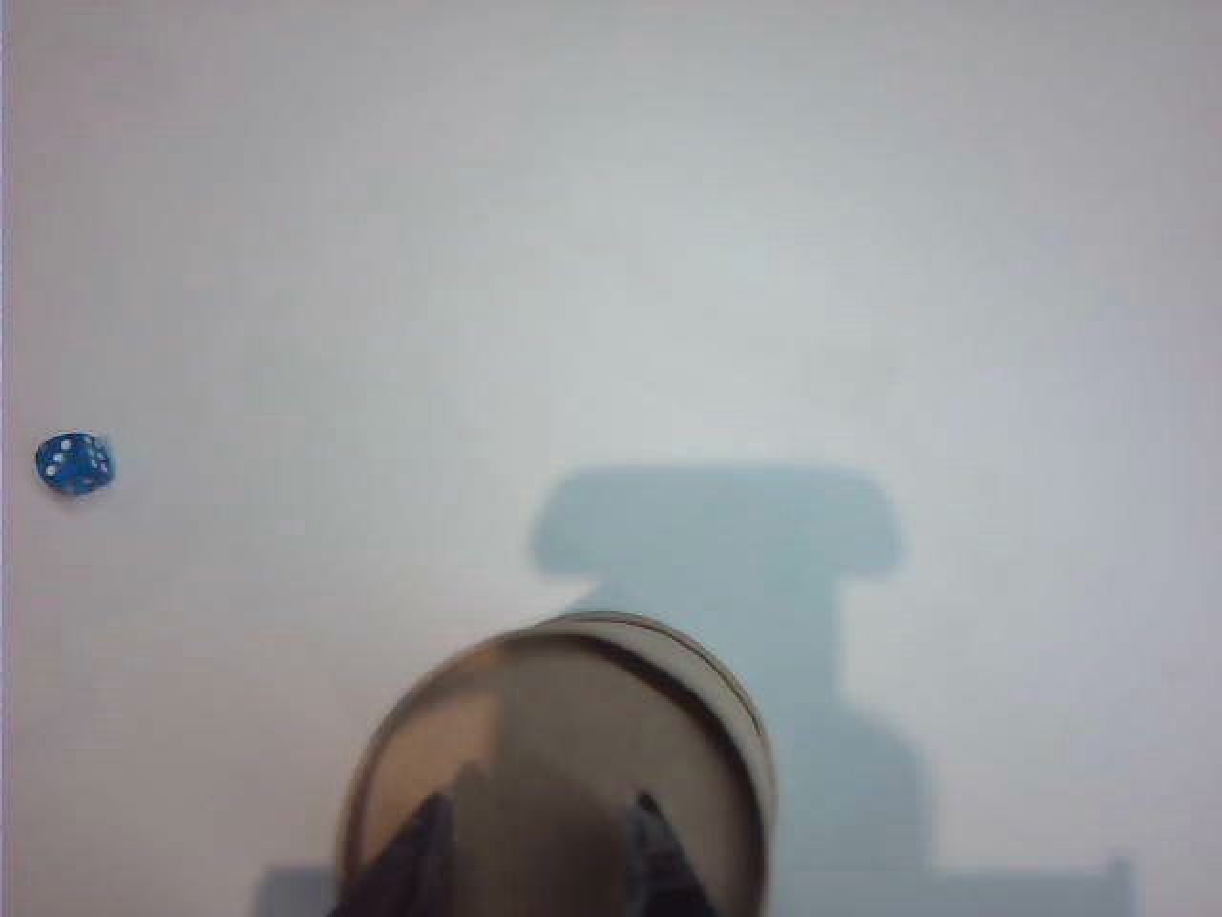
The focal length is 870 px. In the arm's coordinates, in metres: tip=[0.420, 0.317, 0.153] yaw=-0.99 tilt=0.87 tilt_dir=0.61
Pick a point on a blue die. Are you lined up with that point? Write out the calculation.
Blue die: pixel (73, 459)
Where the gripper would land if lowered straight down: (557, 787)
Offset right in the image ≈ -0.129 m
Offset up in the image ≈ 0.068 m
Image right, in the arm's axes = (cos(yaw), sin(yaw)) = (cos(-0.99), sin(-0.99)) = (0.549, -0.836)
Image up, in the arm's axes = (-sin(yaw), cos(yaw)) = (0.836, 0.549)
Move = offset right × image right + offset up × image up = -0.129 × (0.549, -0.836) + 0.068 × (0.836, 0.549) = (-0.014, 0.145) m
Goal = tip + move = (0.420, 0.317) + (-0.014, 0.145) = (0.406, 0.462) m
Distance to move = √((-0.014)² + 0.145²) = 0.146 m
Lined up (within 0.02 m)? 0.146 ≥ 0.02, so no
